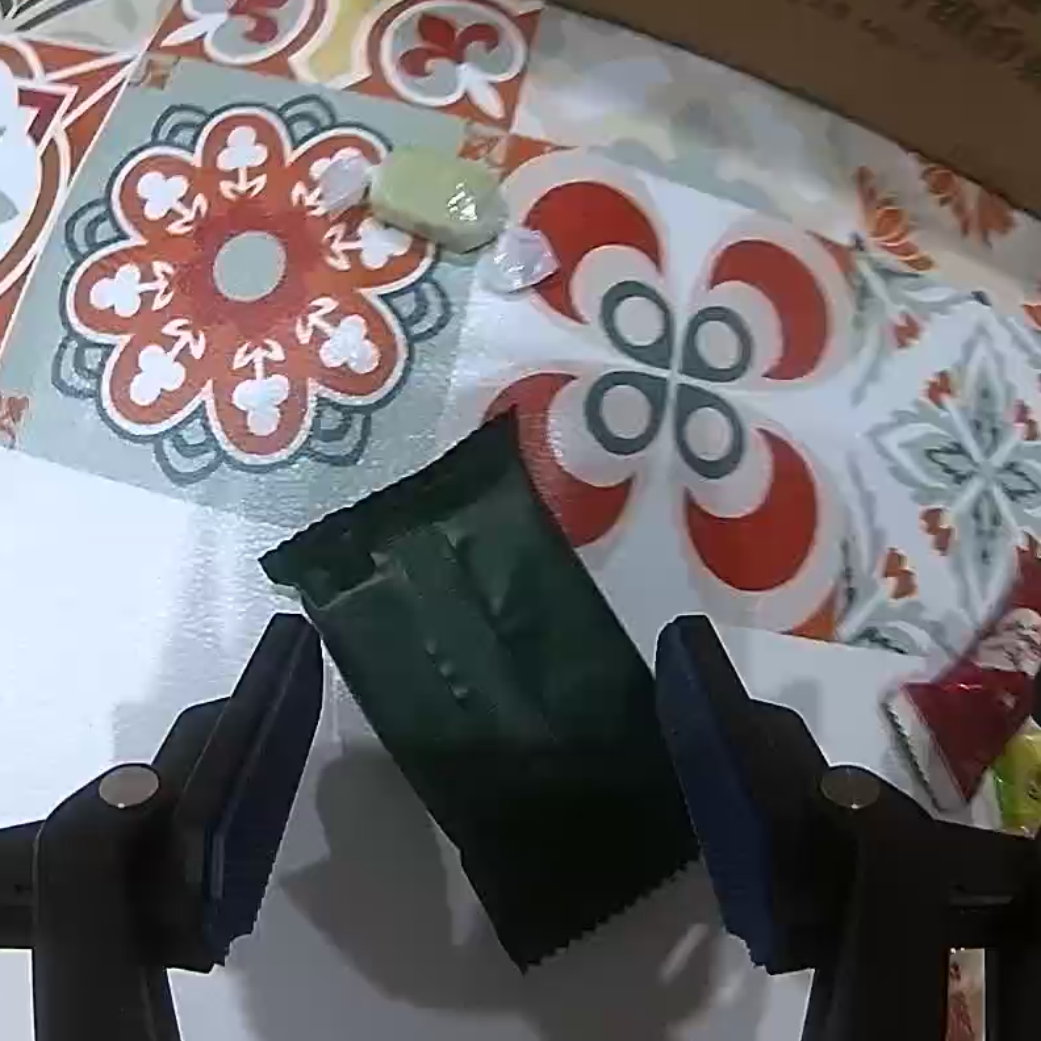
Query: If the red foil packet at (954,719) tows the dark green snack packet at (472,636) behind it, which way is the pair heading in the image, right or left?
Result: right
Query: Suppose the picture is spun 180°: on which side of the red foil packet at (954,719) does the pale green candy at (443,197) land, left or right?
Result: right
